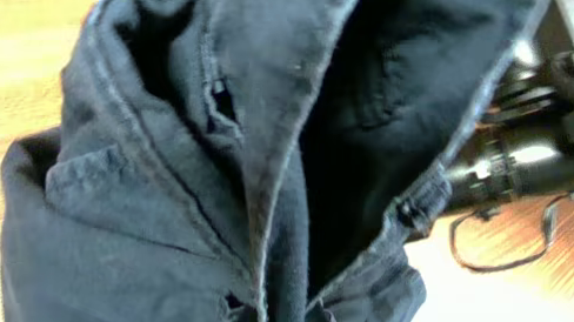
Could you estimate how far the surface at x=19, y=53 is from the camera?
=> roughly 11.2 inches
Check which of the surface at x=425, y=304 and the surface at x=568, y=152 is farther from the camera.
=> the surface at x=425, y=304
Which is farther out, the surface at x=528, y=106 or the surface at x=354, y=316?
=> the surface at x=354, y=316
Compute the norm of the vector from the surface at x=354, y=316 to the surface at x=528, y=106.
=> roughly 7.4 inches
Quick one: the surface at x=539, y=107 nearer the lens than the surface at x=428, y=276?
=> yes
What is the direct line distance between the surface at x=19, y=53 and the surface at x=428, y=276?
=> roughly 15.5 inches
